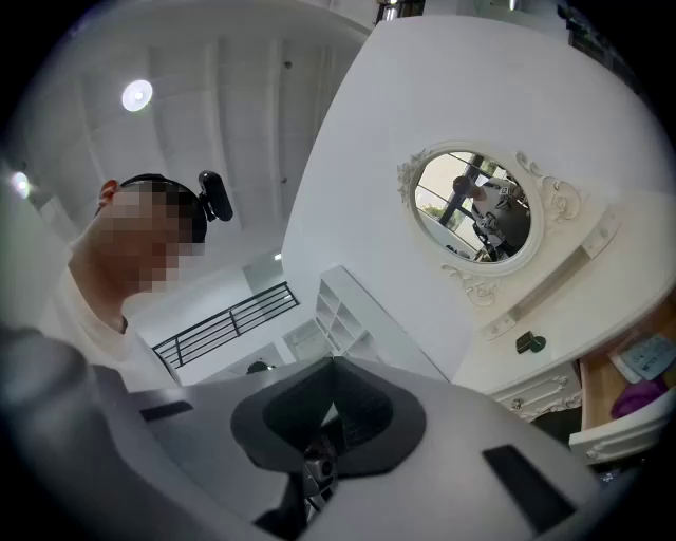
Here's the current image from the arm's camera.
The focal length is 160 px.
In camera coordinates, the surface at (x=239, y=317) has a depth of 3.09m.
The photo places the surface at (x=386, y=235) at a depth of 0.98m.
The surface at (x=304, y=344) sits 3.61m from the camera.
